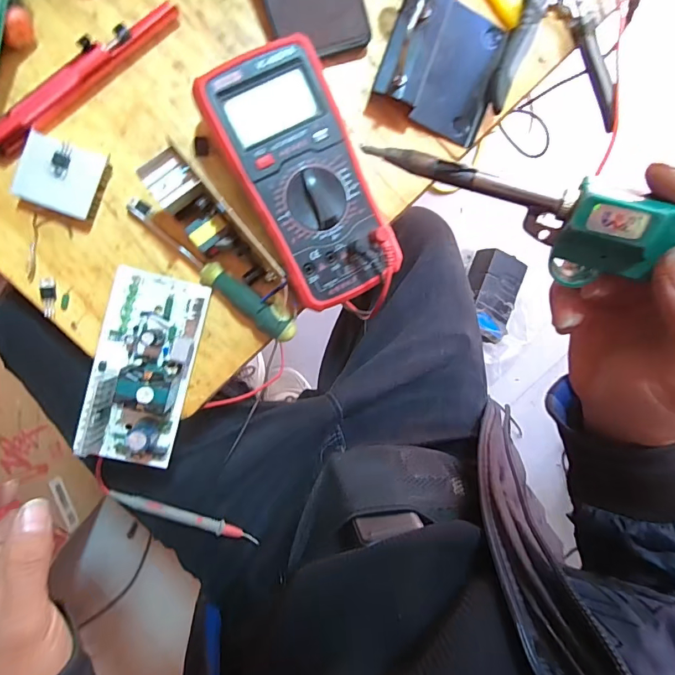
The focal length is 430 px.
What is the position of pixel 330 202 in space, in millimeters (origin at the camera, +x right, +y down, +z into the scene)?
(-6, -99, 317)

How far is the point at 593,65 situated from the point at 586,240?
1.009 feet

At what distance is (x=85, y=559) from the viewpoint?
842 millimetres

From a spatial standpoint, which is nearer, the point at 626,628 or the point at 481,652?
the point at 626,628

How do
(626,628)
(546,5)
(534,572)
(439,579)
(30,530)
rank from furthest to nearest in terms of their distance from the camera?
(546,5) > (439,579) > (534,572) > (30,530) > (626,628)

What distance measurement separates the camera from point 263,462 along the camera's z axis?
45.5cm

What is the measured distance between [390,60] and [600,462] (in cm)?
32.9

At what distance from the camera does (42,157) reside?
0.306m

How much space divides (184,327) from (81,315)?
0.257 feet

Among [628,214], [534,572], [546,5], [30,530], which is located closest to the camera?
[628,214]

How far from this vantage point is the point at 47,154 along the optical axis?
306mm

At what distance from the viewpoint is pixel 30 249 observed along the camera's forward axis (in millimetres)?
326

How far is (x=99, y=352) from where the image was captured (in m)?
0.334

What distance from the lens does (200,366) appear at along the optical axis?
35.0 cm

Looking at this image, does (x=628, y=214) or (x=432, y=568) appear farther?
(x=432, y=568)

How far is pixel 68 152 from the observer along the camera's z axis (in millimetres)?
310

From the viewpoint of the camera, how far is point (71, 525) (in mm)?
706

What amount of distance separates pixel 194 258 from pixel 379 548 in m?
0.267

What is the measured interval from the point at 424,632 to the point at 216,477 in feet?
0.765

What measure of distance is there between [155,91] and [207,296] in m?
0.164

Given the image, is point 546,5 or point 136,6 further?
point 546,5

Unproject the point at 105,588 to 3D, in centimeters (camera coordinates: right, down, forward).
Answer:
(-45.1, 48.9, 84.6)

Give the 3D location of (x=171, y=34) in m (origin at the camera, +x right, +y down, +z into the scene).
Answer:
(-0.130, -0.237, 0.334)
